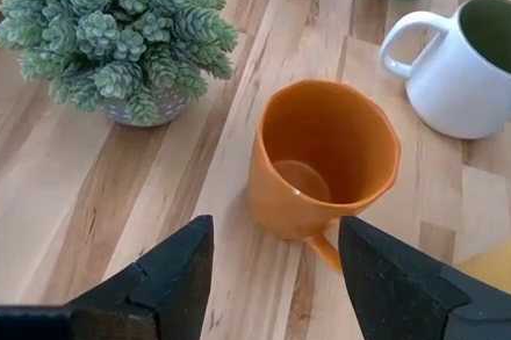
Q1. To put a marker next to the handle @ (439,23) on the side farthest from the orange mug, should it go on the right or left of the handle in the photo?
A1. right

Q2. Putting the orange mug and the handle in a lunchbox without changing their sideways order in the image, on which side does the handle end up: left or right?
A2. right

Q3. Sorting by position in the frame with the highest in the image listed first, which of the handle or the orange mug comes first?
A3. the handle

